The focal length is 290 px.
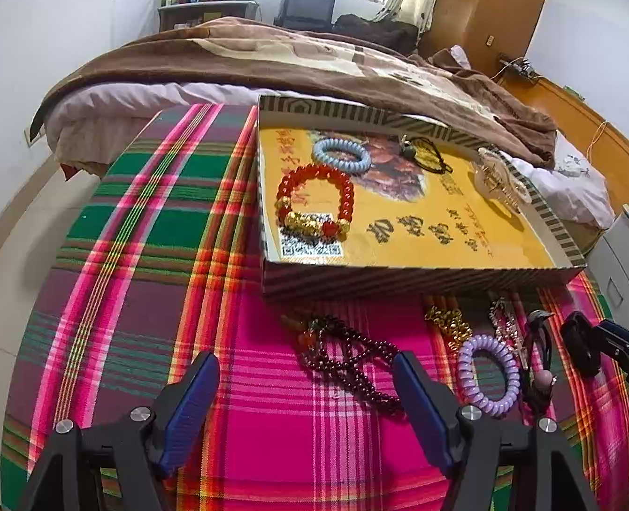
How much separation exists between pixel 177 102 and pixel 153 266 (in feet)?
1.443

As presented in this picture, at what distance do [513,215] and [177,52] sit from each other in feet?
2.546

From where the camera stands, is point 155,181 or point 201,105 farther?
point 201,105

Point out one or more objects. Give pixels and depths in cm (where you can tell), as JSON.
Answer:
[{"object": "purple coil tie", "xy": [490, 381]}, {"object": "shallow striped box", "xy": [405, 280], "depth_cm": 15.2}, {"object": "black cord", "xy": [424, 152]}, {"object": "red bead bracelet", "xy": [315, 198]}, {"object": "pale blue coil tie", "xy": [341, 155]}]

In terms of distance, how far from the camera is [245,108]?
0.320 meters

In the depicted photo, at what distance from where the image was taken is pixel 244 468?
95 millimetres

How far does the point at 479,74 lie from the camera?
4.406 feet

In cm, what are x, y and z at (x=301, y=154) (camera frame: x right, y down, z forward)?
(-1.2, -9.4, 25.6)

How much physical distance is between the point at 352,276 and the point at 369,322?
0.034 metres

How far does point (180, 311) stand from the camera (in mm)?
138

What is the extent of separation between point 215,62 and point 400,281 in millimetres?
711

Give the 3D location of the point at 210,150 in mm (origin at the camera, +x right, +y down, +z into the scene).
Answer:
(-95, -99, 244)

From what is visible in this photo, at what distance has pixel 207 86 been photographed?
461 millimetres

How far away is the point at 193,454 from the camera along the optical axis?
0.094 metres

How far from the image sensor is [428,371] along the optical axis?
14.2 centimetres

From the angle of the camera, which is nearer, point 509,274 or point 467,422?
point 467,422

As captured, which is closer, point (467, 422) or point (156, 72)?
point (467, 422)

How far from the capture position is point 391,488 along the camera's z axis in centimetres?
9.8
